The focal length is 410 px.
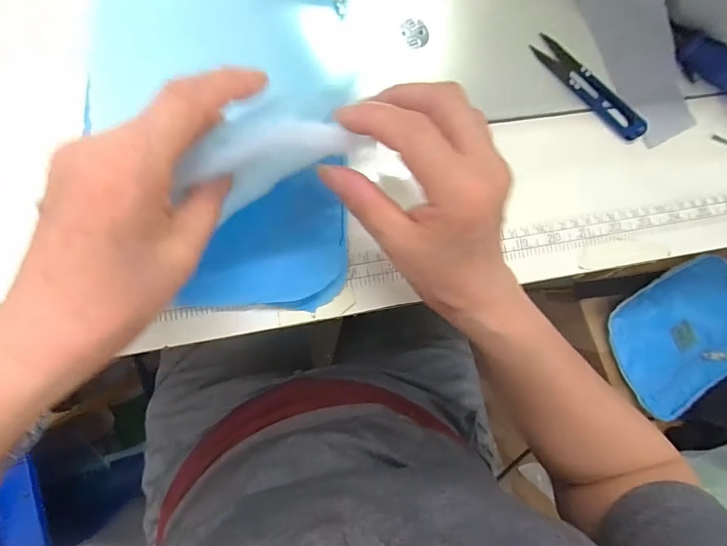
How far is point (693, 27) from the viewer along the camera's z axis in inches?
12.42

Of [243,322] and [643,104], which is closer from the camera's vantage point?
[243,322]

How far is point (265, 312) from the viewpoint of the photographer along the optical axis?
268 mm

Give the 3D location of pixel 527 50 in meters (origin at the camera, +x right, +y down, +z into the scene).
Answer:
(0.123, -0.168, 0.315)

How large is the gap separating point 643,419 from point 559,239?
5.30 inches

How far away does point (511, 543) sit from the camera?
197 millimetres

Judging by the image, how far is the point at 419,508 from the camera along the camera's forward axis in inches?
8.45

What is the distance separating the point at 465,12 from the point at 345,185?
0.689 ft

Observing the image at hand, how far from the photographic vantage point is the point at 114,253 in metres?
0.139

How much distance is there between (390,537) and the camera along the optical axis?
0.202 meters

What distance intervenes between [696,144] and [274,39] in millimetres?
330

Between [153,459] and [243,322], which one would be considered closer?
[243,322]

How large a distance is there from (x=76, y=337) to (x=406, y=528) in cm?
17.5

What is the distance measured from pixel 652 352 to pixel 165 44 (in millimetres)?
669

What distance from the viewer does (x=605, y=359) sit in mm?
577

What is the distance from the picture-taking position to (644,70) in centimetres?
33.2

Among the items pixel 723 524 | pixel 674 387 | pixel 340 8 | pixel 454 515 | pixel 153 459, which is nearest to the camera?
pixel 454 515

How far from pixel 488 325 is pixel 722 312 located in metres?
0.571

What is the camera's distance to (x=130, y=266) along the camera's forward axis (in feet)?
0.475

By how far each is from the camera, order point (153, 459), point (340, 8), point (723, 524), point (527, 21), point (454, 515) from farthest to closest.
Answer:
1. point (153, 459)
2. point (527, 21)
3. point (340, 8)
4. point (723, 524)
5. point (454, 515)

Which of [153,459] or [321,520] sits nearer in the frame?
[321,520]

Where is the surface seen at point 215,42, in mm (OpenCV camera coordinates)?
(-96, -147, 255)

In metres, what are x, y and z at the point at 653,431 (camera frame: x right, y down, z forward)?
(0.196, 0.108, 0.288)
